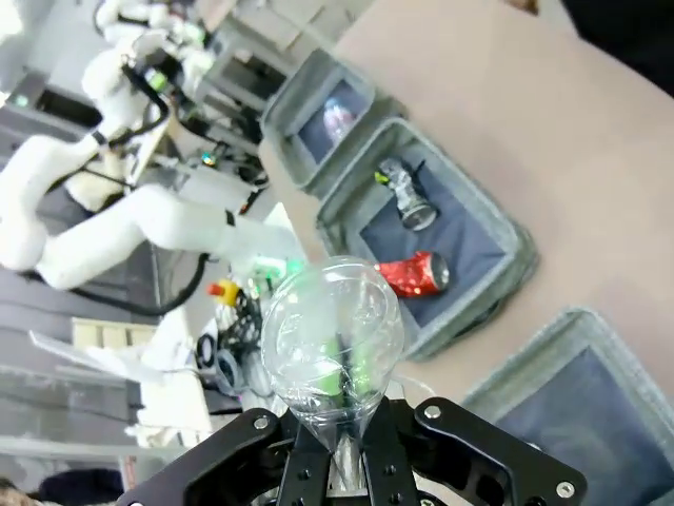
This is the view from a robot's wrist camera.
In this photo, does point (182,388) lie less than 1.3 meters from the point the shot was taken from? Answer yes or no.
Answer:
yes
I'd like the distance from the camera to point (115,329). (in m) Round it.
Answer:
2.5 meters
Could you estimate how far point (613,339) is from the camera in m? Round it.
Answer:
0.3 meters
